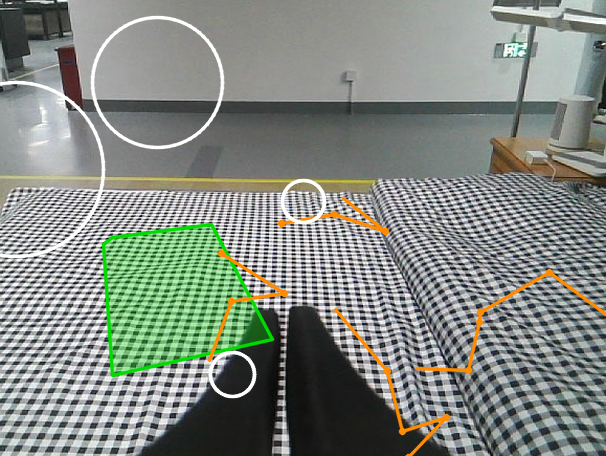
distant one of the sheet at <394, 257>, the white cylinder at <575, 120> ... the white cylinder
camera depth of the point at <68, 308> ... 91.7 cm
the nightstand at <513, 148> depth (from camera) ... 191.5 cm
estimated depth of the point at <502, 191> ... 127.1 cm
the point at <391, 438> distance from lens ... 7.0 cm
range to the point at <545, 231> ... 107.6 cm
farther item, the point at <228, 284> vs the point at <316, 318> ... the point at <228, 284>
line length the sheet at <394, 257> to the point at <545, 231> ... 30.3 cm
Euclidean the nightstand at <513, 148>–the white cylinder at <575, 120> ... 21.1 cm
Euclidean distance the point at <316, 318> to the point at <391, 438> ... 4.1 cm
